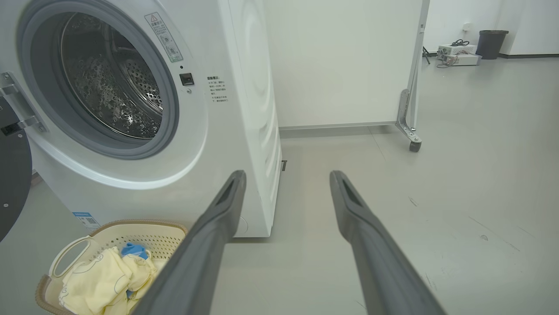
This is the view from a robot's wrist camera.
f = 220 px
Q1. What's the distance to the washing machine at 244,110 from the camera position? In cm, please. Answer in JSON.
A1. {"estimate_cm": 41.9}

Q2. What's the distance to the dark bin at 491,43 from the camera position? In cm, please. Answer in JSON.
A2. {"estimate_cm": 203.3}

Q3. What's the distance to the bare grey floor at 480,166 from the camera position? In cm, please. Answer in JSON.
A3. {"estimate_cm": 81.3}

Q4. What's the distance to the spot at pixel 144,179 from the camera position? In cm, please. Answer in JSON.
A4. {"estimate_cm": 53.3}

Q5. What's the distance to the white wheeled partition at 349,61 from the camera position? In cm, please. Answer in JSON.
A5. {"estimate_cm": 89.4}

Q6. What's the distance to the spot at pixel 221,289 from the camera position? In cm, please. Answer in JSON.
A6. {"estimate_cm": 53.8}

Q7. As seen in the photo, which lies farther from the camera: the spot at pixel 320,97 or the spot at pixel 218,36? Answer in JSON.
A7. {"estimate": "spot at pixel 320,97"}

